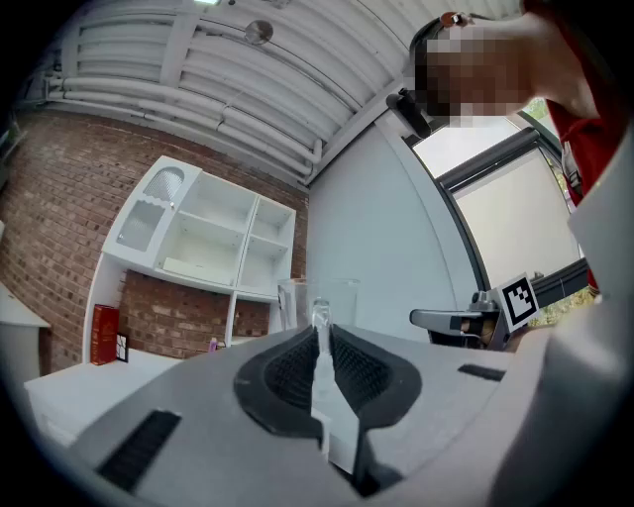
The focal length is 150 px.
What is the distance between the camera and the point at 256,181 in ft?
4.543

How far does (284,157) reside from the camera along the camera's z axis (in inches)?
51.87

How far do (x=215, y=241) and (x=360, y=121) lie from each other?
1657 mm

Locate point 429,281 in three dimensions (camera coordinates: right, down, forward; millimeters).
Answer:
(498, 131, 574)

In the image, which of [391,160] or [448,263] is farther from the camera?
[391,160]

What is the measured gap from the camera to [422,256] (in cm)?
63.1

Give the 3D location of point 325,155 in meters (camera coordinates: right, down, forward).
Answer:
(0.080, -1.083, 1.504)

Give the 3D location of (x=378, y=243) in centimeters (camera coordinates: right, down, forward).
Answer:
(36.2, -5.6, 85.6)

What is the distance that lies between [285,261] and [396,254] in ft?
2.192

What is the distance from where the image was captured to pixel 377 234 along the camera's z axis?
2.890 ft

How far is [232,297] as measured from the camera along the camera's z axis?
692 mm

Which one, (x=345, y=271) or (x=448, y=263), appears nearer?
(x=448, y=263)

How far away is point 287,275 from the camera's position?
91.4 centimetres

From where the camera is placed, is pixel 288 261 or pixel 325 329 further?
pixel 288 261

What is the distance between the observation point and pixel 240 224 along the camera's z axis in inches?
40.87

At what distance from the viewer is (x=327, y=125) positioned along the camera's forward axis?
4.539 feet

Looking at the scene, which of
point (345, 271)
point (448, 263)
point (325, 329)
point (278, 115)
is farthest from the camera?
point (278, 115)

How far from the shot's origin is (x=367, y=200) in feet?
3.359

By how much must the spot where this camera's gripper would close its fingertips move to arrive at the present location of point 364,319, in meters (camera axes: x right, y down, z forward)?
(0.250, 0.324, 0.672)

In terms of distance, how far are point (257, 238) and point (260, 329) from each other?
2.125 ft

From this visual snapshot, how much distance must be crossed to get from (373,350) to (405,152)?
1.183 meters

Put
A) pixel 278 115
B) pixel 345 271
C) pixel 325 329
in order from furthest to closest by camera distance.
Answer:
1. pixel 278 115
2. pixel 345 271
3. pixel 325 329

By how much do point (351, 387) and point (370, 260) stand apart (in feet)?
2.776

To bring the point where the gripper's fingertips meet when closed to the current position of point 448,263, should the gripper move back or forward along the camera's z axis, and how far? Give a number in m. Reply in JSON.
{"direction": "forward", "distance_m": 0.400}

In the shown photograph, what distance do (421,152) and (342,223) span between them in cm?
103.1

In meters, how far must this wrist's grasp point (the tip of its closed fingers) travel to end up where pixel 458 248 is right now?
0.694

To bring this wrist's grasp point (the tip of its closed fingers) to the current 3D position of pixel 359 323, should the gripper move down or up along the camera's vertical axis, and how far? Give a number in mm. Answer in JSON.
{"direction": "down", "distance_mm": 356}
